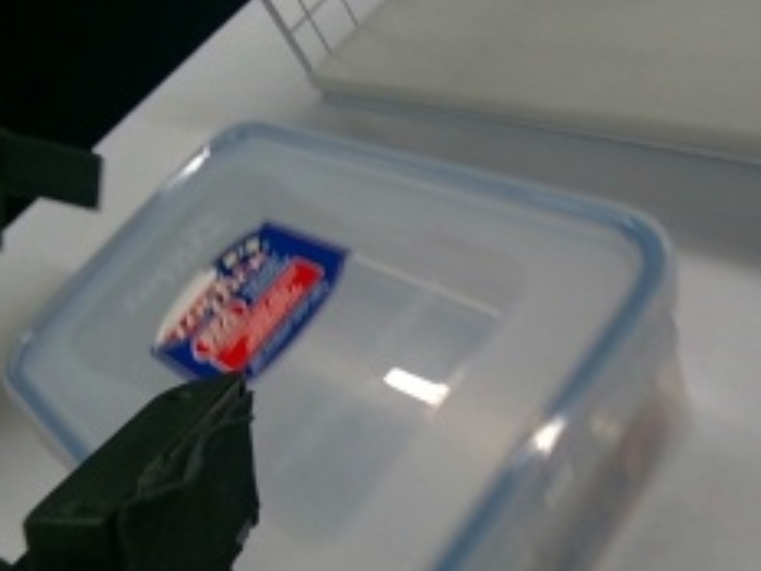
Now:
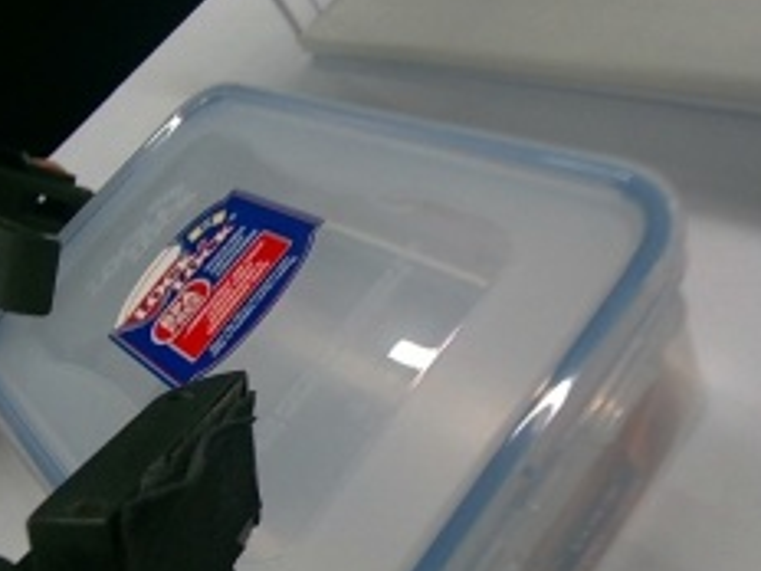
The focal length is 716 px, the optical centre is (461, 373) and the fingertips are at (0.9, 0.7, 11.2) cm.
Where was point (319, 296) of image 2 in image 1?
[349, 322]
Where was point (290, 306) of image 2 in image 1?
[323, 329]
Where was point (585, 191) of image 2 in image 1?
[589, 232]
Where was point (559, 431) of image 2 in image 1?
[566, 441]
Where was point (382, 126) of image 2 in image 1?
[404, 169]
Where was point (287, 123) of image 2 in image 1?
[311, 160]
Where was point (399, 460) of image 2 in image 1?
[423, 469]
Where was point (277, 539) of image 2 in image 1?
[314, 535]
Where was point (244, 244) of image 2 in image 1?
[279, 271]
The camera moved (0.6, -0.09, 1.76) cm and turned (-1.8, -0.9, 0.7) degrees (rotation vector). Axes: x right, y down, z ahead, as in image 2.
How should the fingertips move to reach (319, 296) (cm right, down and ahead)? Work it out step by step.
Same point in image 1: (349, 322)
Lens distortion: small
Corrected for the turn = (349, 322) rotated by (1.8, 0.9, -0.7) degrees = (359, 301)
Shift in x = 359 - 319 = 40 px
Pixels from centre = 359 - 461 = -102 px
Depth = (focal length × move right - pixels from centre × move ahead) / shift = (716 × 0.6 - (-102) × 1.76) / 40 = (429.6 - (-179.52)) / 40 = 609.12 / 40 = 15.2 cm
Right of the camera = (x - centre x) × depth / focal length = (319 - 461) × 15.2 / 716 = -3.0 cm
Down from the camera = (y - centre y) × depth / focal length = (296 - 373) × 15.2 / 716 = -1.6 cm
From the fingertips = (right, down, depth) - fingertips = (-3.0, -1.6, 15.2) - (0.9, 0.7, 11.2) = (-3.9, -2.3, 4.0) cm
If I closed now, would that point be between the fingertips? no
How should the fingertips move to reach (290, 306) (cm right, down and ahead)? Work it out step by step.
Same point in image 1: (323, 329)
Lens distortion: small
Corrected for the turn = (323, 329) rotated by (1.8, 0.9, -0.7) degrees = (334, 308)
Shift in x = 334 - 290 = 44 px
Pixels from centre = 334 - 461 = -127 px
Depth = (focal length × move right - pixels from centre × move ahead) / shift = (716 × 0.6 - (-127) × 1.76) / 44 = (429.6 - (-223.52)) / 44 = 653.12 / 44 = 14.8 cm
Right of the camera = (x - centre x) × depth / focal length = (290 - 461) × 14.8 / 716 = -3.5 cm
Down from the camera = (y - centre y) × depth / focal length = (306 - 373) × 14.8 / 716 = -1.4 cm
From the fingertips = (right, down, depth) - fingertips = (-3.5, -1.4, 14.8) - (0.9, 0.7, 11.2) = (-4.4, -2.1, 3.6) cm
If I closed now, would that point be between the fingertips? no
